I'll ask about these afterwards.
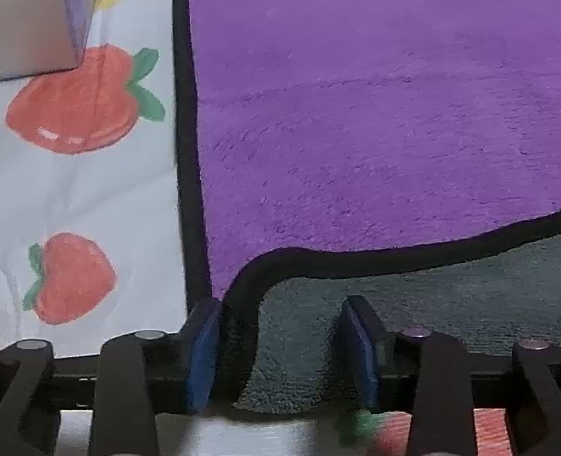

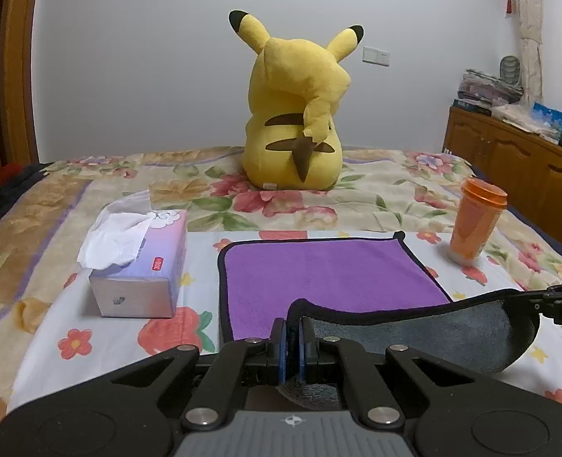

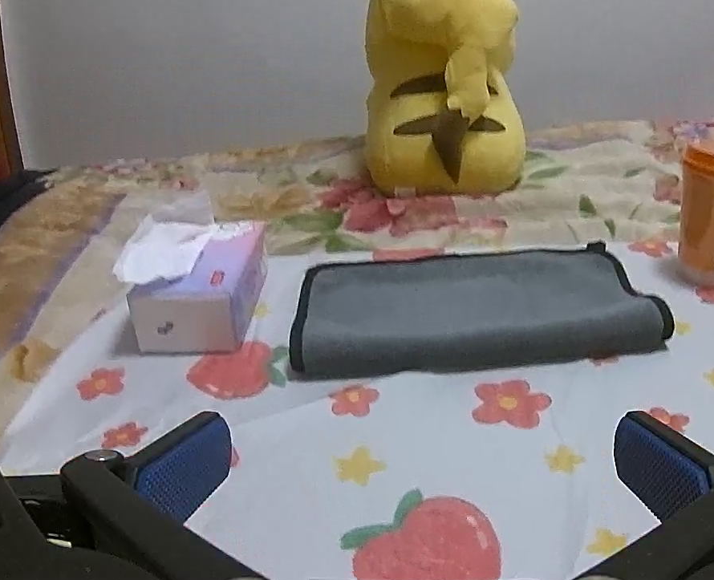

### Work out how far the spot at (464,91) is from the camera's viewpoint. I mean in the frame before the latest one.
Somewhere near 1572 mm.

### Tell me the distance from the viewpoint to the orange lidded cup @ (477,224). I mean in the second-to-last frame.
Maybe 403 mm.

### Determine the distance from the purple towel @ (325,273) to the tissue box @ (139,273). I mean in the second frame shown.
Just about 226 mm.

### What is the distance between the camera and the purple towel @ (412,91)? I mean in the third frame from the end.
242 mm from the camera.

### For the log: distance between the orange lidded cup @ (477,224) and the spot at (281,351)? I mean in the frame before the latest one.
About 431 mm apart.

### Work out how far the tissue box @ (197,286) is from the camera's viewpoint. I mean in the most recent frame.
The depth is 455 mm.

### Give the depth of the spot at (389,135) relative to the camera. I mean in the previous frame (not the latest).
I'd estimate 1747 mm.

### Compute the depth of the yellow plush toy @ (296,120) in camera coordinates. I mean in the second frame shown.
635 mm.

